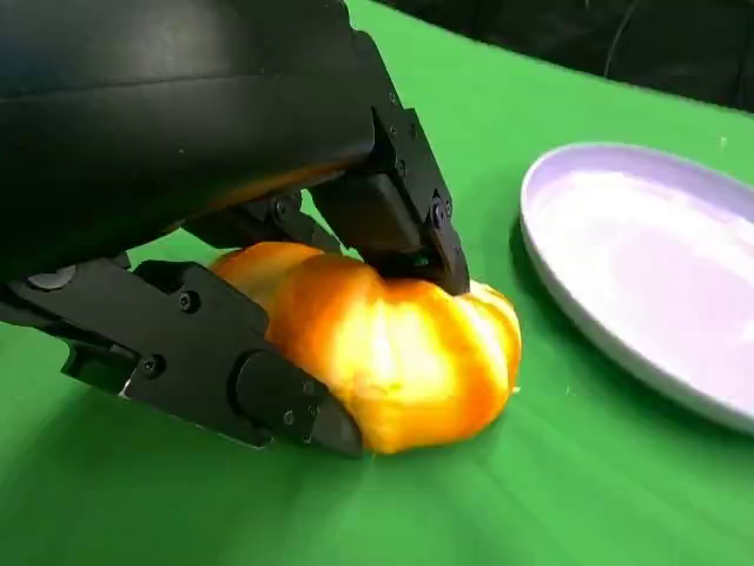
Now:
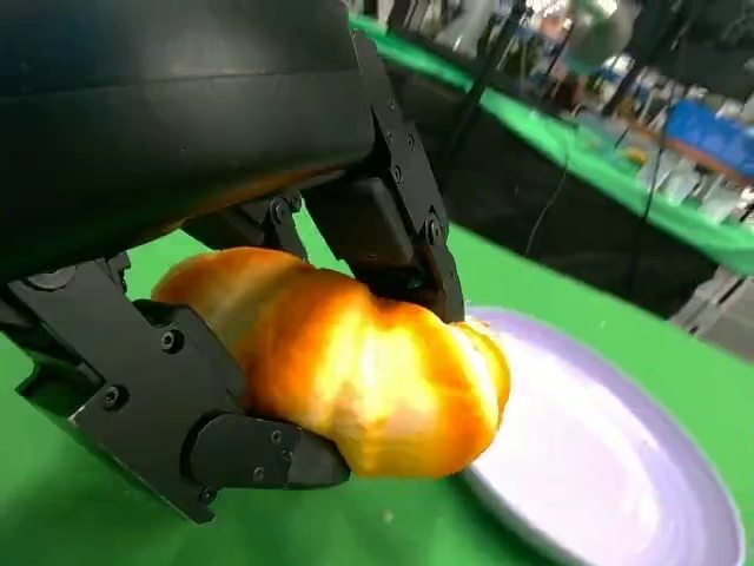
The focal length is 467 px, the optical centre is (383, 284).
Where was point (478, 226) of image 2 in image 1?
[544, 58]
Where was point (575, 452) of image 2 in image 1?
[717, 294]
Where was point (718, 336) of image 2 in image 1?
out of view
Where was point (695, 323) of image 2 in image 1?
out of view
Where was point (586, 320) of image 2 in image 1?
[701, 140]
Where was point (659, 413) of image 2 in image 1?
out of view
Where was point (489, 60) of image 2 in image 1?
out of view
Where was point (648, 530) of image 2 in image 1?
out of view
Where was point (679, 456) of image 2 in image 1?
out of view
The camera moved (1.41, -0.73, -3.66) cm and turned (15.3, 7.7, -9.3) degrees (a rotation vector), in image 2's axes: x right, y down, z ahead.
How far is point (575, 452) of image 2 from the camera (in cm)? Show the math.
Match in image 1: (717, 294)
Lens distortion: small
With the camera's turn undone = (717, 294) rotated by (-15.3, -7.7, 9.3) degrees = (630, 465)
Shift in x = 630 − 575 = 55 px
Pixels from centre = 630 − 383 = 247 px
Depth = (focal length × move right − pixels from centre × move ahead) / shift = (467 × 1.41 − 247 × (-3.66)) / 55 = (658.47 − (-904.02)) / 55 = 1562.49 / 55 = 28.4 cm
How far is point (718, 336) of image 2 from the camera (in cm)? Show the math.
Match in image 1: out of view, so can't triangulate
Depth by eye ≈ 295.5 cm
